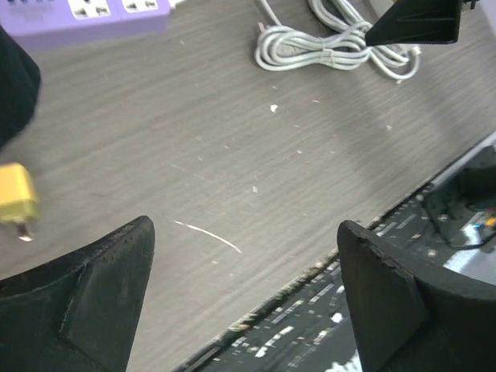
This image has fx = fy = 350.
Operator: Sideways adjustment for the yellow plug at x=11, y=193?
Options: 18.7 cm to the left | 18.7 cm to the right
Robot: 18.7 cm to the left
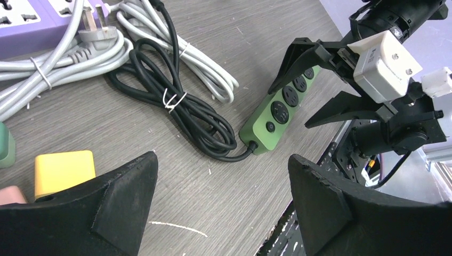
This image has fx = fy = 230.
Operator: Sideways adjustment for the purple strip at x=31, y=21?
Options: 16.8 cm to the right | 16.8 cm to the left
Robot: 16.8 cm to the left
